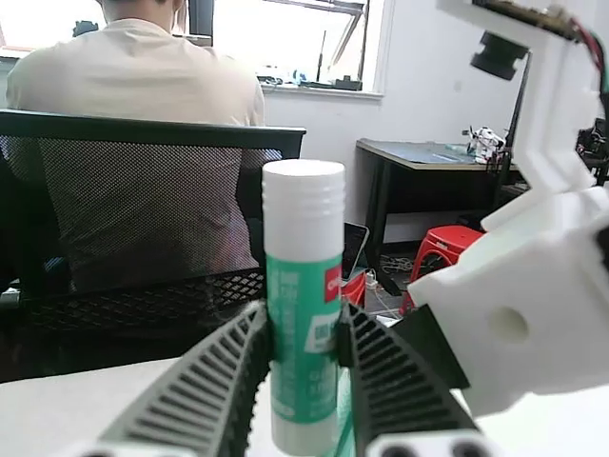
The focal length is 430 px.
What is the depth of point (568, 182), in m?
0.130
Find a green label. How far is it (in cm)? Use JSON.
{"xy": [303, 300], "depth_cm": 11.5}
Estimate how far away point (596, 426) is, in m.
0.416
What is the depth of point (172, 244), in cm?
68.7
